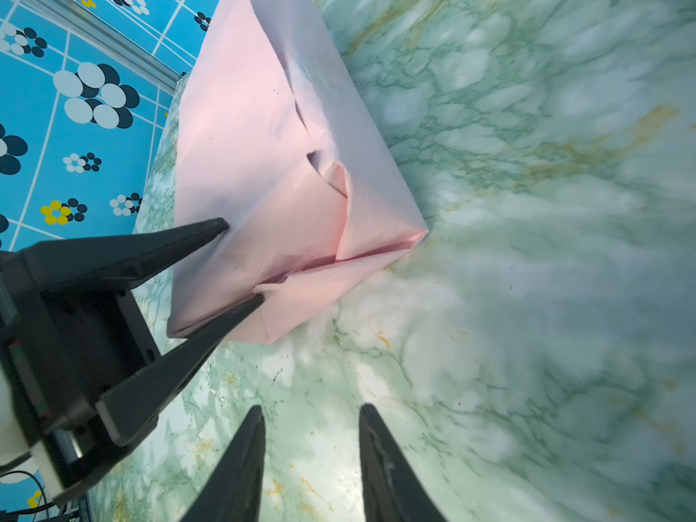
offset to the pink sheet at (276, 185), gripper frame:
Left: 0.01 meters, then up: 0.06 meters, then forward: 0.06 meters.
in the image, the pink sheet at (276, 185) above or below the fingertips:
Above.
